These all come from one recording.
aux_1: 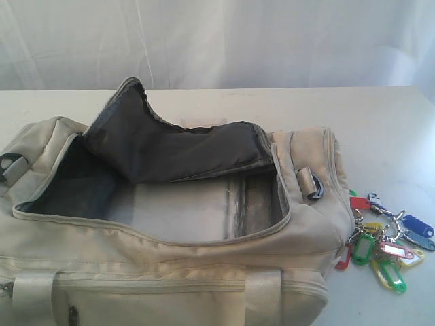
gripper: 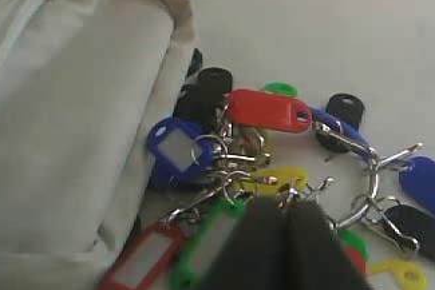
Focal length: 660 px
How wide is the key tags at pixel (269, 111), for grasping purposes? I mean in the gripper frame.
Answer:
Looks like 21 millimeters.
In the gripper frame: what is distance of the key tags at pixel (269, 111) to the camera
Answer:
The key tags at pixel (269, 111) sits about 349 millimeters away.
